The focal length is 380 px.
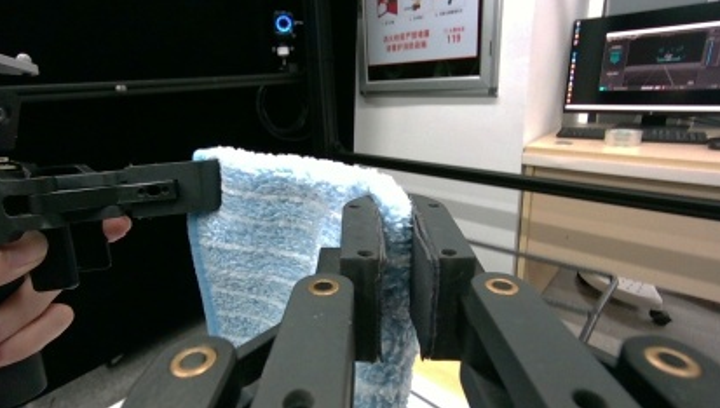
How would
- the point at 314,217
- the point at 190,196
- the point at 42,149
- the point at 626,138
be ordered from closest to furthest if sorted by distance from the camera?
the point at 314,217, the point at 190,196, the point at 42,149, the point at 626,138

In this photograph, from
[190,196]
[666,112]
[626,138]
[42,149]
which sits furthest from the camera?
[666,112]

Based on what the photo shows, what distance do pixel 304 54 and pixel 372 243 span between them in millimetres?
1519

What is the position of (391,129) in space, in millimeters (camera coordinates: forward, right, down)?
(1628, 134, -319)

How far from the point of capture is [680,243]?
3.644ft

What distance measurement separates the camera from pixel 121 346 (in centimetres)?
137.2

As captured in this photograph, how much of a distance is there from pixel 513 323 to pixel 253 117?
1.503 meters

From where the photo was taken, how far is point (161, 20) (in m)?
1.131

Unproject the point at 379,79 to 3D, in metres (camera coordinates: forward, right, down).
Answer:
(1.598, 0.081, -0.528)

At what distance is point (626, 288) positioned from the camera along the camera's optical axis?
1524 millimetres

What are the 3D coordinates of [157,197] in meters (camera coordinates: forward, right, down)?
(0.166, -0.090, -0.003)

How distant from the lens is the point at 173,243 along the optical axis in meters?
1.426

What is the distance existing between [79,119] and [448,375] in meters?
1.152

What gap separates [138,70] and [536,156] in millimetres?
1280

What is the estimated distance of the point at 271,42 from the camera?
1.420 metres

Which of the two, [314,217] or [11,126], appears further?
[11,126]

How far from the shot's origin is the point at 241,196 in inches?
6.75

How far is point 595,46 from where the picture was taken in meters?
1.429

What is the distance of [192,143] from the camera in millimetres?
1310

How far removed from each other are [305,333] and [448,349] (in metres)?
0.039

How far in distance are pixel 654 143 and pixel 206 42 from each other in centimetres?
150.3

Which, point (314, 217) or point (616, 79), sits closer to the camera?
point (314, 217)

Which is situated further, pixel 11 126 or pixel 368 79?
pixel 368 79
